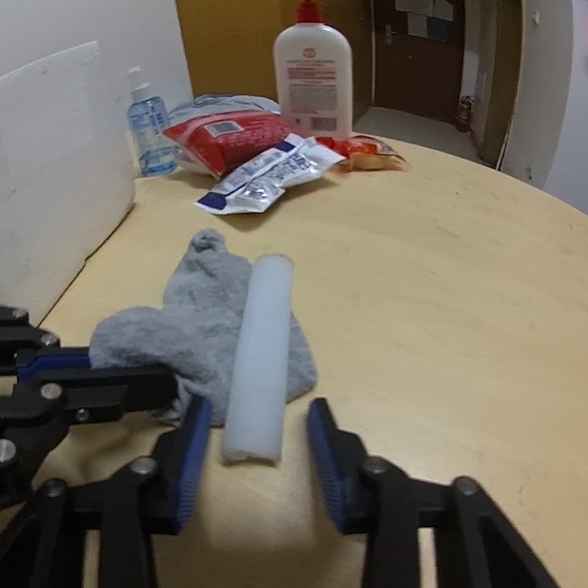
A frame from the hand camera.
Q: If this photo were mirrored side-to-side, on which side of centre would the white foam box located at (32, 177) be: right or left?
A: right
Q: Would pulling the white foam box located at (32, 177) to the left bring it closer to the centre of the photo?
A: no
